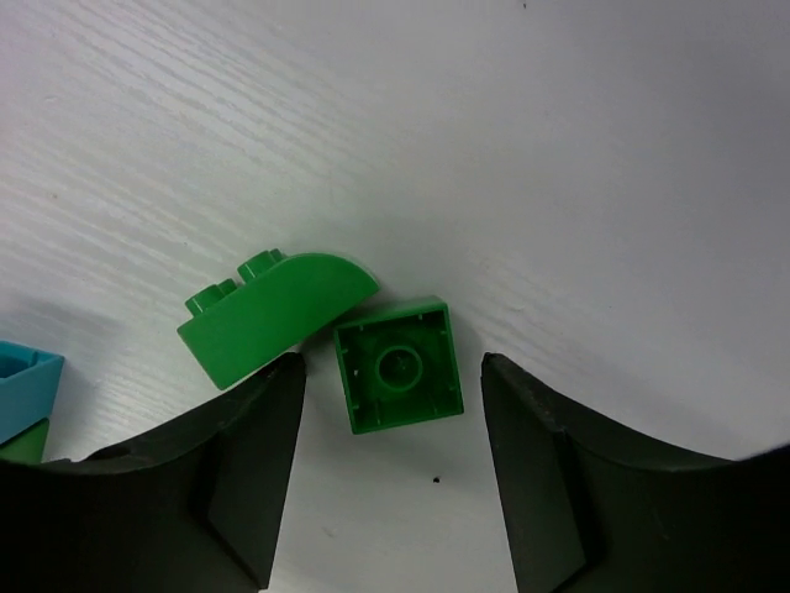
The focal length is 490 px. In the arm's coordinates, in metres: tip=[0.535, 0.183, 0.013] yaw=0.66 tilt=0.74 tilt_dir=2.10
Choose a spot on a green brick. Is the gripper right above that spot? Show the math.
Green brick: at (396, 352)
Going straight down, the gripper lands at: (390, 362)
Error right in the image ≈ 0.001 m
Error up in the image ≈ 0.007 m
Image right, in the arm's axes = (cos(yaw), sin(yaw)) = (cos(0.66), sin(0.66)) = (0.790, 0.613)
Image up, in the arm's axes = (-sin(yaw), cos(yaw)) = (-0.613, 0.790)
Move = error right · image right + error up · image up = 0.001 · (0.790, 0.613) + 0.007 · (-0.613, 0.790) = (-0.004, 0.006) m
New position = tip + move = (0.535, 0.183) + (-0.004, 0.006) = (0.531, 0.189) m
Length of the move = √((-0.004)² + 0.006²) = 0.007 m
Lined up (within 0.02 m)? 0.007 < 0.02, so yes
